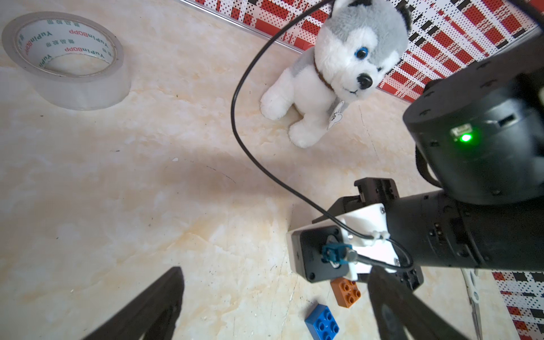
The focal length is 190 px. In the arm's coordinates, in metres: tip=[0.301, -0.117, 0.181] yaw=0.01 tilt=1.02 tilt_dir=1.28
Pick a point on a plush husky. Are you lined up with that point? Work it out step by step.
Plush husky: pixel (338, 68)
Where the gripper would land, going straight down: (212, 275)
Error right in the picture ≈ 0.100 m
Error up in the picture ≈ 0.224 m
Picture right, in the arm's axes = (cos(yaw), sin(yaw)) = (cos(0.01), sin(0.01)) = (1.000, 0.010)
Picture up, in the arm's axes = (-sin(yaw), cos(yaw)) = (-0.010, 1.000)
Move = error right · picture right + error up · picture up = 0.100 · (1.000, 0.010) + 0.224 · (-0.010, 1.000) = (0.098, 0.225) m
Goal = tip + move = (0.301, -0.117) + (0.098, 0.225) = (0.399, 0.108) m
Length of the move = √(0.098² + 0.225²) = 0.245 m
Lined up (within 0.02 m)? 0.245 ≥ 0.02, so no
